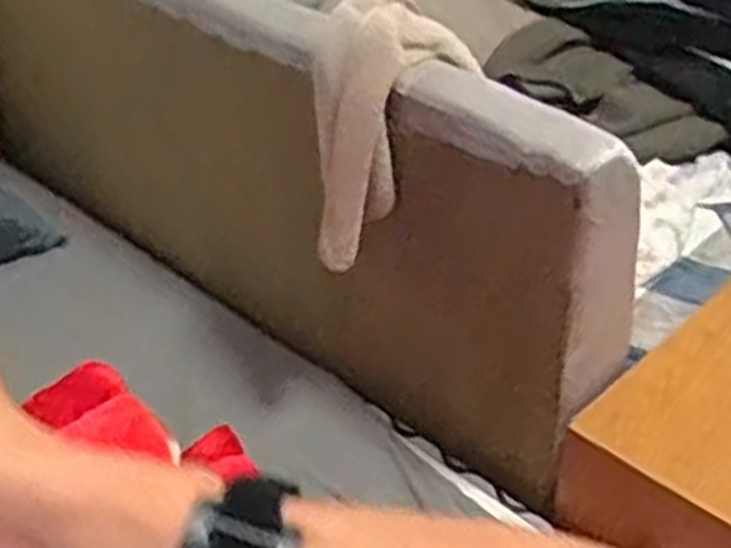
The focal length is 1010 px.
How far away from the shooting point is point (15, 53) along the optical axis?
1944 millimetres

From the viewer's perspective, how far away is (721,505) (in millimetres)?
1087

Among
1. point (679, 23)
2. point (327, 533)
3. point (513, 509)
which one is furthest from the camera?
point (679, 23)

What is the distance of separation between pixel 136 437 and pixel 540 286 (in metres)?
0.493

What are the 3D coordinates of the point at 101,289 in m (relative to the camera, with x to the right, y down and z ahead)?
(-0.453, 0.027, 1.736)

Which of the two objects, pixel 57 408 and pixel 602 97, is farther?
pixel 602 97

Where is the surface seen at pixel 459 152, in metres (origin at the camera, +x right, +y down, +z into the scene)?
(0.108, -0.139, 1.161)

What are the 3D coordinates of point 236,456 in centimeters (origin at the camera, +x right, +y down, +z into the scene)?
(-15.9, 22.5, 125.6)

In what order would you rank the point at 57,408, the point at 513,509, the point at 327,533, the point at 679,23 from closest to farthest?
the point at 327,533, the point at 57,408, the point at 513,509, the point at 679,23

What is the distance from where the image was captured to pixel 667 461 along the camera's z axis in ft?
3.829

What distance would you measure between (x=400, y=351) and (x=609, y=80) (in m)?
1.045

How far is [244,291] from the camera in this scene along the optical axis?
1641 mm

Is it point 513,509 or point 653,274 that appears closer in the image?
point 513,509

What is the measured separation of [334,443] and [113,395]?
0.344m

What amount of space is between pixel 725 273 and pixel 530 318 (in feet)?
2.274

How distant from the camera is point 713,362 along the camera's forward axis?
1.285 m

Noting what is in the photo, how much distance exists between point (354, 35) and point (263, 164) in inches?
13.27

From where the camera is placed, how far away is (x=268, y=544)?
1.035 feet

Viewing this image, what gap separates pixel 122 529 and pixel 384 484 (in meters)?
1.014

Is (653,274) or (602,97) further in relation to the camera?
(602,97)

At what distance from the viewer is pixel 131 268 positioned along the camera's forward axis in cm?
177.3

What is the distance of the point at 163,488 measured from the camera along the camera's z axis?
0.326 m

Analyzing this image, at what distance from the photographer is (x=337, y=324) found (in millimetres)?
1474
